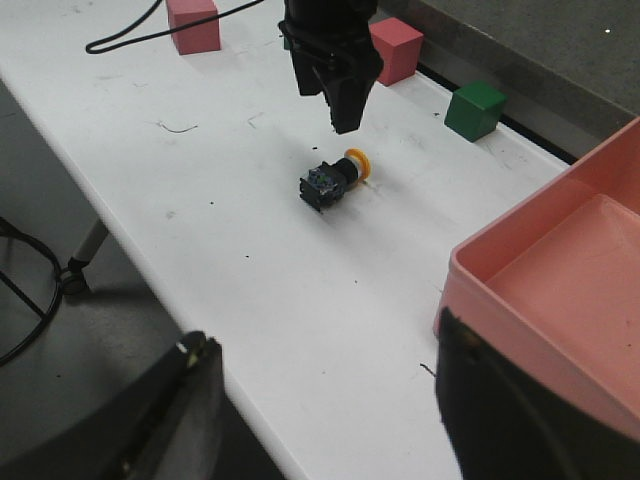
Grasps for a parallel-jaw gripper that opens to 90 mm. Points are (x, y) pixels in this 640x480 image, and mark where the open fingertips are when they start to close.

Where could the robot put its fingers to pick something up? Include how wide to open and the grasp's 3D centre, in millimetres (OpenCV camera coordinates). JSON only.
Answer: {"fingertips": [[311, 163], [360, 205]], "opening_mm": 82, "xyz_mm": [20, -50, 546]}

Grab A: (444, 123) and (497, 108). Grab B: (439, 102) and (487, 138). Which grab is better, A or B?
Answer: B

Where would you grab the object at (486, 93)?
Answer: [[439, 101], [492, 136]]

